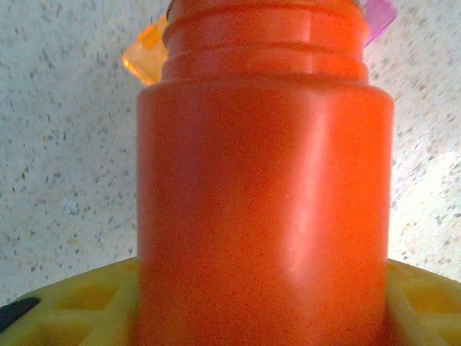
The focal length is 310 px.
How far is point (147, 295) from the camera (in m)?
0.058
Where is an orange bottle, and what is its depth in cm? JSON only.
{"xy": [262, 187], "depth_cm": 5.0}
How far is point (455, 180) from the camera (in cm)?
17.5
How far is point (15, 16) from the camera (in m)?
0.171
